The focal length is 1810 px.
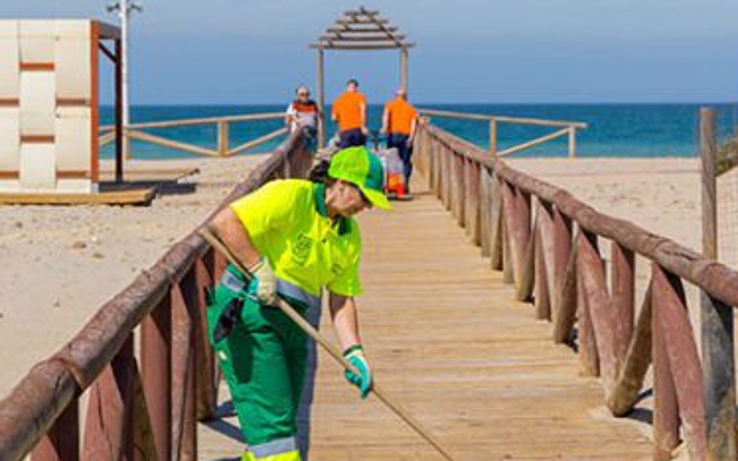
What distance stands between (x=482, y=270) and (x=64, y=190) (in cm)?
1088

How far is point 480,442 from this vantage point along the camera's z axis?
8.68 metres

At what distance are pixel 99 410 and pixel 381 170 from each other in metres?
1.56

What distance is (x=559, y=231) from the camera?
38.4 ft

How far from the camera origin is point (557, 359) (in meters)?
11.1

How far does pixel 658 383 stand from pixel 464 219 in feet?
41.4

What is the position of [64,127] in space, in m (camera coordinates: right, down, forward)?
(-4.29, -1.46, 25.35)

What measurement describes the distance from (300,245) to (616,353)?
3315 mm

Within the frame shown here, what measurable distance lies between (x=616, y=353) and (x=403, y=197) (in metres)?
16.2

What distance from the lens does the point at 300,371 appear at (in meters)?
6.76

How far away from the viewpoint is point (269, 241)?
648 centimetres

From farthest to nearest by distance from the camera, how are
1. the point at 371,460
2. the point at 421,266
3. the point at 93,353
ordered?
the point at 421,266 → the point at 371,460 → the point at 93,353

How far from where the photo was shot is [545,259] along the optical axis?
40.5 ft

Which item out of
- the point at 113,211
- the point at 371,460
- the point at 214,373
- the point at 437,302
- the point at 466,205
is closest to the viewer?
the point at 371,460

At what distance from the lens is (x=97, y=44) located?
2539 centimetres

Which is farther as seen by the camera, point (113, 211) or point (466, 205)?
point (113, 211)

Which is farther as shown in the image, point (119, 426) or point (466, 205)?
point (466, 205)

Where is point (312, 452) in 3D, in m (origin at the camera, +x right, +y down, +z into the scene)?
(-0.26, 1.04, 8.46)

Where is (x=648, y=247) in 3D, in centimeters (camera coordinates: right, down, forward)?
(119, 7, 780)

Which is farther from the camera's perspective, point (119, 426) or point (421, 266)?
point (421, 266)

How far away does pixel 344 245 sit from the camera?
656 cm

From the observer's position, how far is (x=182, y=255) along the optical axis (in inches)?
290

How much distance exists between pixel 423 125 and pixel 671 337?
21814mm
